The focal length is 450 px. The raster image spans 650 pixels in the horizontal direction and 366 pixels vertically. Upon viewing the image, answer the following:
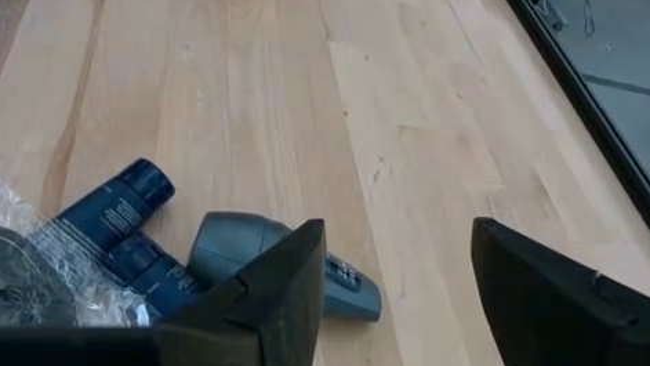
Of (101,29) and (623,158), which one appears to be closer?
(101,29)

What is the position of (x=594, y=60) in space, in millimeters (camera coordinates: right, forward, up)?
(1642, 2575, 748)

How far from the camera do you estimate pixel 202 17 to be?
379 mm

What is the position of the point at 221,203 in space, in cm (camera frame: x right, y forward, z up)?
(-6.4, 28.6, -1.3)

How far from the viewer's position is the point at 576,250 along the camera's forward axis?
1.190 feet

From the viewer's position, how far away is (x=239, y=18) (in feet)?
1.293

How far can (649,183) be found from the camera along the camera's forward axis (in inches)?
16.75

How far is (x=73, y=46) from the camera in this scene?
318mm

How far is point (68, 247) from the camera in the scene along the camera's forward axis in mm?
225

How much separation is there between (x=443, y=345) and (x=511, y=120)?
259 mm

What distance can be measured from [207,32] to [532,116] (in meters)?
0.333

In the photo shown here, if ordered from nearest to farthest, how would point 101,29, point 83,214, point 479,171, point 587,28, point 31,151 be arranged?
point 83,214 < point 31,151 < point 101,29 < point 479,171 < point 587,28

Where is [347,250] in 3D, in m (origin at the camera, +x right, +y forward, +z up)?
(0.015, 0.294, -0.044)

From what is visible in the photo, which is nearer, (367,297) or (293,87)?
(367,297)

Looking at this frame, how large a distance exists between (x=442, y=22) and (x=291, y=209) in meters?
0.336

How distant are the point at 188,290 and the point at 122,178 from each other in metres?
0.072

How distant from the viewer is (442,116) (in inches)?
16.05

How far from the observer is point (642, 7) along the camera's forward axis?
3458 mm

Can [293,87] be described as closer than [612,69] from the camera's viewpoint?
Yes

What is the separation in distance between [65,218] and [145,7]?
0.207 metres

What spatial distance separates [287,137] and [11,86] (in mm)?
175

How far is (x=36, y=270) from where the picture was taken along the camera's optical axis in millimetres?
217

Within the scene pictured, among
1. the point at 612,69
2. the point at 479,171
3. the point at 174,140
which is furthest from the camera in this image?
the point at 612,69
